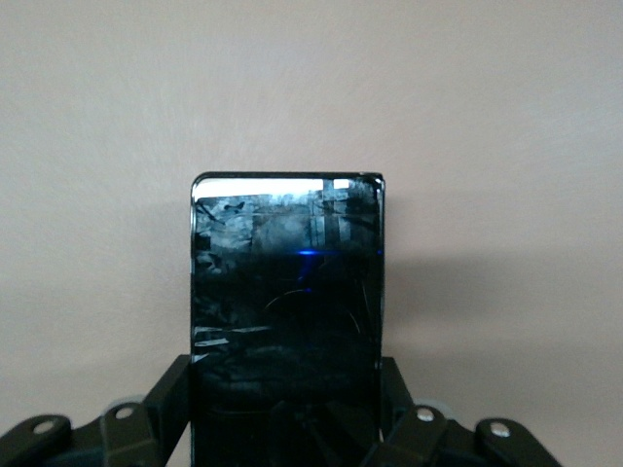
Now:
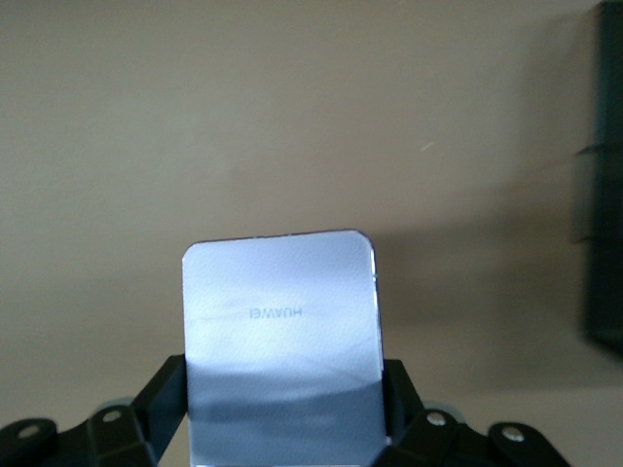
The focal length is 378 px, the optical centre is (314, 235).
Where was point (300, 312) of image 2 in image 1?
moved
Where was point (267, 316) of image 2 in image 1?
moved
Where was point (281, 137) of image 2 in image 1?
out of view
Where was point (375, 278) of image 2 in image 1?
moved
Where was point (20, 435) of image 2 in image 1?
on the gripper
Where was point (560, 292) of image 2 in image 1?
out of view
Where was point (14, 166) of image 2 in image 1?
out of view
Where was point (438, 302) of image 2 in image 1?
out of view
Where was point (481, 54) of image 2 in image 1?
out of view
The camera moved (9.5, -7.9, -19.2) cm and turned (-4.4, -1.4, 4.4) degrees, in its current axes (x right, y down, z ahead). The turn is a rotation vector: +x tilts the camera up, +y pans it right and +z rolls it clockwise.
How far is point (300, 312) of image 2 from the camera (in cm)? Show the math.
Same point in image 1: it moved, so can't triangulate
Depth ≈ 14.1 cm
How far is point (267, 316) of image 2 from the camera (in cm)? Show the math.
Same point in image 1: it moved, so can't triangulate
Depth ≈ 14.2 cm
